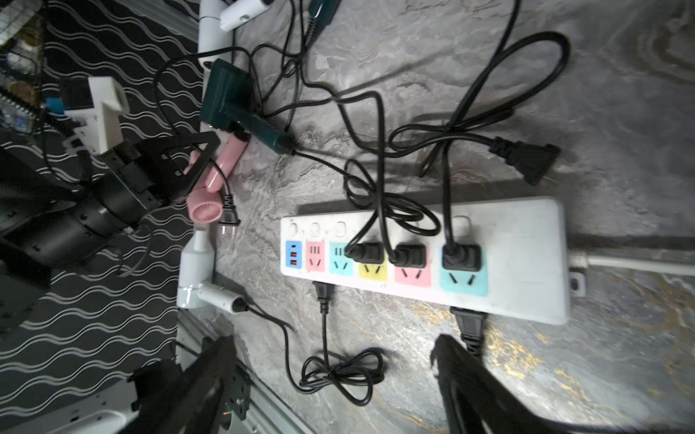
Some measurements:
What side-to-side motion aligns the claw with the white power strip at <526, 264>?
Right 129 mm

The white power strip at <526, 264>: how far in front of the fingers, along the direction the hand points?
72 mm

